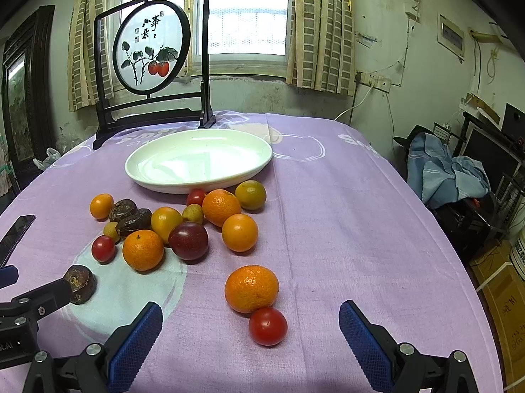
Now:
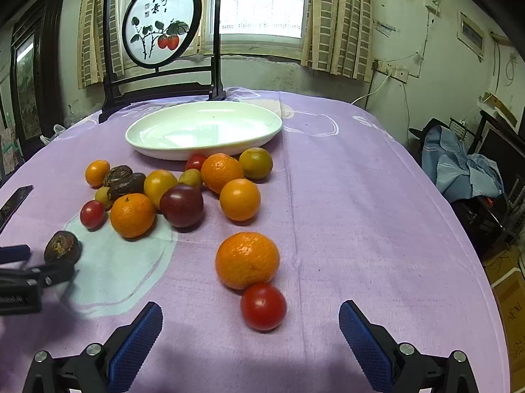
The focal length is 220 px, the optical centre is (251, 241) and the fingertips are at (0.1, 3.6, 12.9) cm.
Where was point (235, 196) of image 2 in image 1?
[235, 231]
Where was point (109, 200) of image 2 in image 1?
[118, 235]
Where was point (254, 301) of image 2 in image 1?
[260, 322]
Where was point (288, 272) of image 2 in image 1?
[286, 295]
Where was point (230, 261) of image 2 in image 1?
[239, 292]
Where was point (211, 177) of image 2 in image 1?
[213, 213]
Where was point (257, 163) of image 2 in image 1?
[252, 196]
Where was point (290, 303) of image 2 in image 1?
[289, 321]
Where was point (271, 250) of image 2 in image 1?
[271, 281]
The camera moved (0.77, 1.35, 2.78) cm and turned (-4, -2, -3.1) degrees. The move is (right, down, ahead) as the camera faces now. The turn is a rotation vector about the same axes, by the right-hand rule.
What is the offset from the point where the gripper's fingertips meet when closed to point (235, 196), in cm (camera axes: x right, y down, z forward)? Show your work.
Same point in image 1: (235, 231)
Lens distortion: small
With the camera's turn undone = (235, 231) rotated by (4, 2, 3.1) degrees = (244, 215)
Shift in y = 215 - 196 = 19 px
Pixels from centre = 215 - 241 = -26 px
Depth = (focal length · move down - pixels from centre · move ahead) / shift = (220 · 1.35 - (-26) · 2.78) / 19 = (297 - (-72.28)) / 19 = 369.28 / 19 = 19.4 cm
Right of the camera = (x - centre x) · depth / focal length = (235 - 251) · 19.4 / 220 = -1.4 cm
Down from the camera = (y - centre y) · depth / focal length = (196 - 241) · 19.4 / 220 = -4.0 cm
Offset = (right, down, depth) - fingertips = (-1.4, -4.0, 19.4) - (0.1, 3.6, 12.9) = (-1.5, -7.6, 6.5) cm
Between the fingers? no
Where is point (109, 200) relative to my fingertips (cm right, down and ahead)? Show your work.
Same point in image 1: (118, 235)
Lens distortion: too large to triangulate
Estimated depth ≈ 19.9 cm
Right of the camera ≈ -15.4 cm
Down from the camera ≈ -4.4 cm
Offset = (right, down, depth) - fingertips = (-15.4, -4.4, 19.9) - (0.1, 3.6, 12.9) = (-15.5, -8.0, 7.0) cm
Between the fingers? no
